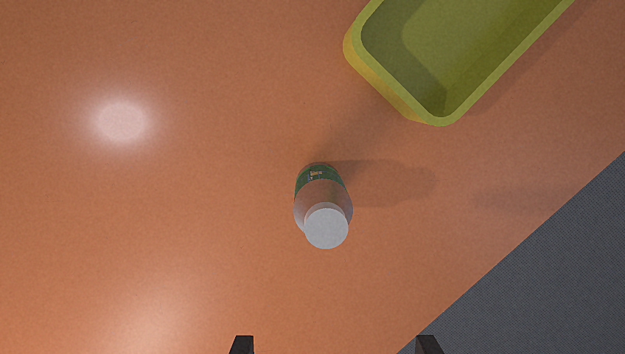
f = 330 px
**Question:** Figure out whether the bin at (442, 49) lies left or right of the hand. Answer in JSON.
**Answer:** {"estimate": "right"}

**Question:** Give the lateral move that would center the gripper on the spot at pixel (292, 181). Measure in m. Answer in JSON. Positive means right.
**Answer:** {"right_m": -0.03}

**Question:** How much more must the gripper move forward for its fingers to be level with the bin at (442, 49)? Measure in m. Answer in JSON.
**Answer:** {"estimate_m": 0.20}

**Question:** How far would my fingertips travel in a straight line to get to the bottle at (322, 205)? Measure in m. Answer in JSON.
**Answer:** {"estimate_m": 0.10}

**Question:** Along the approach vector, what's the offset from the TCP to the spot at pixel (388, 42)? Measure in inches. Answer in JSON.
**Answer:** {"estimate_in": 8}

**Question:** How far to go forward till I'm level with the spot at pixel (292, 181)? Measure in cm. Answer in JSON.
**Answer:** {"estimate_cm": 21}

